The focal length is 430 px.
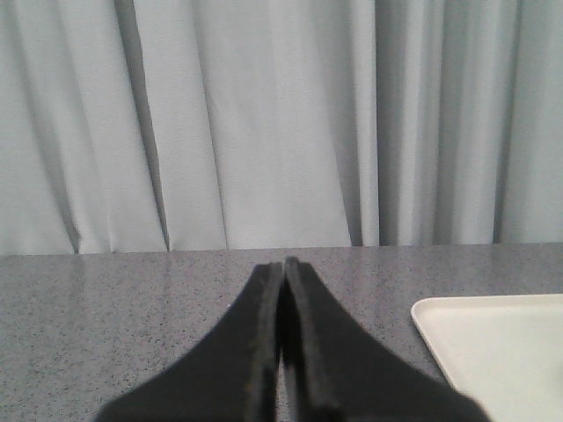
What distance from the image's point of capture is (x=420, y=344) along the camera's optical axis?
1.311ft

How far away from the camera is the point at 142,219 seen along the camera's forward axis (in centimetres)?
64.6

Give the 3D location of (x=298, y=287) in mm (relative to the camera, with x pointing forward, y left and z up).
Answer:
(103, -4, -23)

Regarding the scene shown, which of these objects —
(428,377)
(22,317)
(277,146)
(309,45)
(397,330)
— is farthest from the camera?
(277,146)

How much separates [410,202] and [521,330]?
0.888 ft

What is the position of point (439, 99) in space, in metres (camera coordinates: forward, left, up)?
(0.649, -0.235, 0.137)

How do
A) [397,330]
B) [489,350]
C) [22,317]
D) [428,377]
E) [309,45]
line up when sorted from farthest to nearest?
1. [309,45]
2. [22,317]
3. [397,330]
4. [489,350]
5. [428,377]

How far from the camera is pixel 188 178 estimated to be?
628mm

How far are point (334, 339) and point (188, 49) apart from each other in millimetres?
570

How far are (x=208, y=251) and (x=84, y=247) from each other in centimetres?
19.1

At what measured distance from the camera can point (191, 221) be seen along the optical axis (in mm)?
647

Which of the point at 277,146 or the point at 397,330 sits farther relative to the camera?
the point at 277,146

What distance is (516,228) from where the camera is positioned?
0.69 metres

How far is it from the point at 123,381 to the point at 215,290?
17.3cm

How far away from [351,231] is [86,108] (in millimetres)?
424

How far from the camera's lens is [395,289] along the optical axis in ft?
1.67

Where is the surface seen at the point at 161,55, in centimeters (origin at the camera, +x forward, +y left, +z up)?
(58.1, 16.2, 18.2)

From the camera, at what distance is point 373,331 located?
16.71 inches

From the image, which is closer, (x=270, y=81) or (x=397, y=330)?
(x=397, y=330)

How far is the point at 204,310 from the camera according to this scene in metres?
0.47

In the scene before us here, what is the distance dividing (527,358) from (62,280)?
1.764 ft

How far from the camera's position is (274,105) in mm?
613
